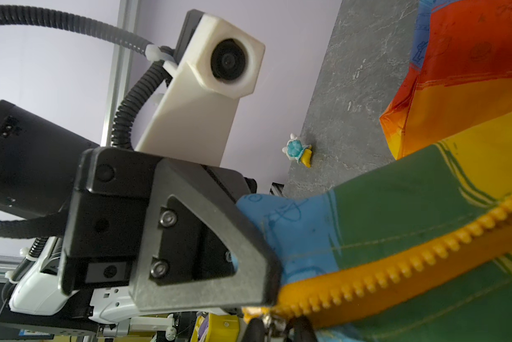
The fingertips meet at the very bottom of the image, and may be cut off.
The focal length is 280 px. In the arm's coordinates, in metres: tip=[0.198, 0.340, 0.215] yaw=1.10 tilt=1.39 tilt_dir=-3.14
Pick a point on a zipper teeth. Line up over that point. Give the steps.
Zipper teeth: pixel (322, 300)
Where the gripper would land: (328, 336)
Gap right in the image ≈ 0.020 m, ignoring height (the point only appears left of the landing spot because of the viewpoint)
Gap up in the image ≈ 0.007 m
Image right, in the arm's axes = (cos(yaw), sin(yaw)) = (cos(1.10), sin(1.10)) = (0.454, 0.891)
Image up, in the arm's axes = (-sin(yaw), cos(yaw)) = (-0.891, 0.454)
Move = gap right × image right + gap up × image up = 0.020 × (0.454, 0.891) + 0.007 × (-0.891, 0.454) = (0.003, 0.021) m
Target = tip + move = (0.198, 0.340) + (0.003, 0.021) = (0.201, 0.361) m
Length of the move = √(0.003² + 0.021²) = 0.021 m
Lined up to begin with (within 0.02 m)? 0.021 ≥ 0.02, so no
